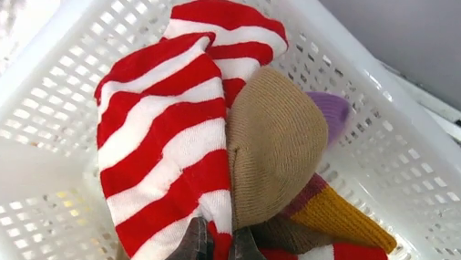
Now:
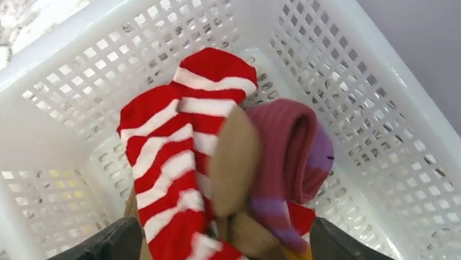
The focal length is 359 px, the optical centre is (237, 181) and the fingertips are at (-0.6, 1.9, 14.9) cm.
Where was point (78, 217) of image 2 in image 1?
[87, 231]
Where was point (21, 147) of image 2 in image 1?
[9, 180]
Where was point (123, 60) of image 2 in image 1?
[94, 71]
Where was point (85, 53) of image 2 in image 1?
[52, 73]
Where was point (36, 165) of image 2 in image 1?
[27, 194]
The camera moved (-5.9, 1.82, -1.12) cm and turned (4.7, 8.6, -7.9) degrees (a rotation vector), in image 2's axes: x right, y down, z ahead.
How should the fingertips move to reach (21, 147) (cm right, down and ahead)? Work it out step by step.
In image 1: (9, 180)
Lens distortion: small
With the camera's turn undone = (9, 180) rotated by (-4.7, -8.6, 7.9) degrees = (-74, 172)
Shift in x = -74 - 21 = -95 px
Pixels from centre = -74 - 237 = -311 px
Depth = (focal length * move right - pixels from centre * move ahead) / shift = (359 * (-5.9) - (-311) * (-1.12)) / (-95) = (-2118.1 - 348.32) / (-95) = -2466.42 / (-95) = 26.0 cm
Right of the camera ≈ -15.9 cm
Down from the camera ≈ -2.5 cm
Offset = (right, down, depth) - fingertips = (-15.9, -2.5, 26.0) - (-0.6, 1.9, 14.9) = (-15.3, -4.4, 11.1) cm
Is that point where the fingertips would close? no
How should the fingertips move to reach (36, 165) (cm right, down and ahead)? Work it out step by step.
In image 1: (27, 194)
Lens distortion: small
With the camera's turn undone = (27, 194) rotated by (-4.7, -8.6, 7.9) degrees = (-56, 190)
Shift in x = -56 - 36 = -92 px
Pixels from centre = -56 - 237 = -293 px
Depth = (focal length * move right - pixels from centre * move ahead) / shift = (359 * (-5.9) - (-293) * (-1.12)) / (-92) = (-2118.1 - 328.16) / (-92) = -2446.26 / (-92) = 26.6 cm
Right of the camera ≈ -15.1 cm
Down from the camera ≈ -1.2 cm
Offset = (right, down, depth) - fingertips = (-15.1, -1.2, 26.6) - (-0.6, 1.9, 14.9) = (-14.5, -3.1, 11.7) cm
Is that point where the fingertips would close? no
